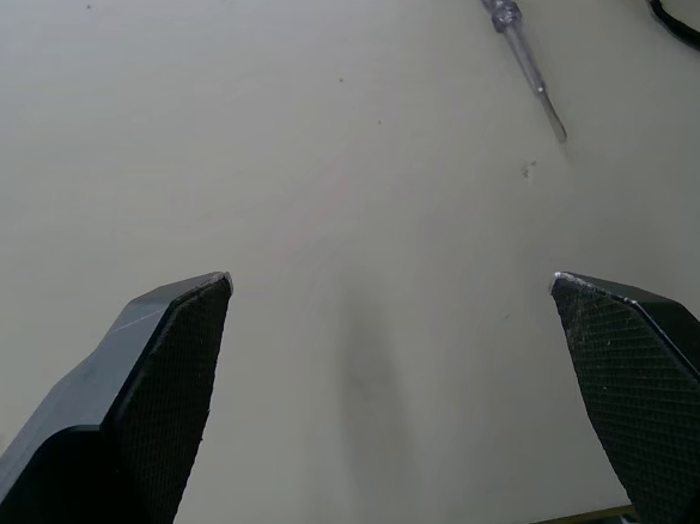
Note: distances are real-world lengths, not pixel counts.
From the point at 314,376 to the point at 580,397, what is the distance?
7.8cm

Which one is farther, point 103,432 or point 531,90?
point 531,90

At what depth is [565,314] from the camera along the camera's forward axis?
9.7 centimetres

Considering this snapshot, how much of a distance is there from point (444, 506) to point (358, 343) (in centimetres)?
5.4

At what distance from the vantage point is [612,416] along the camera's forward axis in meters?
0.080

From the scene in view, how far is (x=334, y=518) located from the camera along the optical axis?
13.8 cm

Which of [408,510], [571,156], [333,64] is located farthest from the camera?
[333,64]

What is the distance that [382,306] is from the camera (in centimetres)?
15.8

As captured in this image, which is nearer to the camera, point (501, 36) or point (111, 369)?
point (111, 369)

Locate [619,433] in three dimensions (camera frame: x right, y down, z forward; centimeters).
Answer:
(4.5, 2.8, 7.8)

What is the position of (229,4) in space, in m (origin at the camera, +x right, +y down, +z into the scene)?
(-0.057, -0.121, 0.216)

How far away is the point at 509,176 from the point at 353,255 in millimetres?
64

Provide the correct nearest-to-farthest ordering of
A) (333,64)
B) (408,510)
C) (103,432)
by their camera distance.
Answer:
(103,432), (408,510), (333,64)

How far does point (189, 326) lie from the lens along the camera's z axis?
7.8 cm

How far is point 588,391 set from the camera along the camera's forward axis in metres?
0.088

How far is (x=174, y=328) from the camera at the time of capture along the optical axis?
0.234ft

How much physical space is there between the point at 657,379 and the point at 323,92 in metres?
0.161

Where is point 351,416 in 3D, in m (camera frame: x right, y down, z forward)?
(0.000, 0.049, 0.149)

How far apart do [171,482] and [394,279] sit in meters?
0.103

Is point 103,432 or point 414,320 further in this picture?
point 414,320

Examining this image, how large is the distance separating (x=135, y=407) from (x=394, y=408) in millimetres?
101

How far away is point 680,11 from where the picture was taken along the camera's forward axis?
193 mm

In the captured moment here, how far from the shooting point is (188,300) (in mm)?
79
